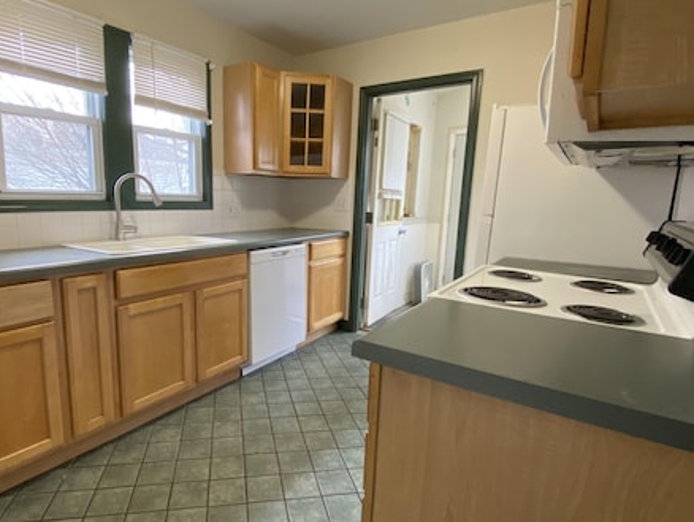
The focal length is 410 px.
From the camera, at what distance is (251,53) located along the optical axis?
3.14 meters

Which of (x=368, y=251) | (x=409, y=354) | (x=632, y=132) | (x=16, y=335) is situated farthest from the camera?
(x=368, y=251)

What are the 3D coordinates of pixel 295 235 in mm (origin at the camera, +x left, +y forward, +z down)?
(413, 3043, -190)

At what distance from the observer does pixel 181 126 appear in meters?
2.69

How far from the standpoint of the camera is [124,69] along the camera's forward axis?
2250mm

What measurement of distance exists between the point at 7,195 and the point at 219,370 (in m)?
1.44

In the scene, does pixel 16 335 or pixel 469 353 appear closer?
pixel 469 353

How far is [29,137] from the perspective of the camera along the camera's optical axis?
188cm

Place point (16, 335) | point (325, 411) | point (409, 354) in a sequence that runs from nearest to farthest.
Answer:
point (409, 354) → point (16, 335) → point (325, 411)

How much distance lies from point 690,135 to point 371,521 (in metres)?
1.09

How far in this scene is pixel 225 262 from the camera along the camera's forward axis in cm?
232

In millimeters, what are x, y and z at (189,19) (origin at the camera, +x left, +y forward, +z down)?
(1070, 2618, -1608)

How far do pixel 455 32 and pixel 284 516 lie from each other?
3.10 metres

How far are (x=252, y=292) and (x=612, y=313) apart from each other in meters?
1.92

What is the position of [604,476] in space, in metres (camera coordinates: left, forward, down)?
(-0.39, 0.69, 0.34)

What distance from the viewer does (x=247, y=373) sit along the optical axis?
2.69 metres

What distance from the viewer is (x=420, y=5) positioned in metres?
2.73

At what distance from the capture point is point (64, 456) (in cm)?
166

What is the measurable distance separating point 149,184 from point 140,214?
0.28 m

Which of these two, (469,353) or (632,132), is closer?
(469,353)

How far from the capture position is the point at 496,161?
234cm

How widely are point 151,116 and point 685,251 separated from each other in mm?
2630

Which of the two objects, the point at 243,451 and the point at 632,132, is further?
the point at 243,451
